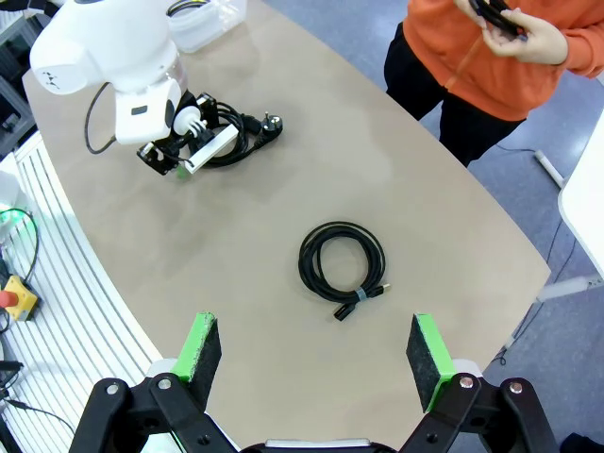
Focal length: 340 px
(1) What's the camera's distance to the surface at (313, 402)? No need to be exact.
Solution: 18 in
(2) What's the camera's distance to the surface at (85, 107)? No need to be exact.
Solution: 23 in
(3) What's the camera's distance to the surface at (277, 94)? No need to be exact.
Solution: 24 in
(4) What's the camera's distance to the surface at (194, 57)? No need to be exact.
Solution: 25 in
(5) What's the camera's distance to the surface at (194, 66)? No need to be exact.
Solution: 24 in
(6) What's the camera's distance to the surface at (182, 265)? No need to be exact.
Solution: 20 in
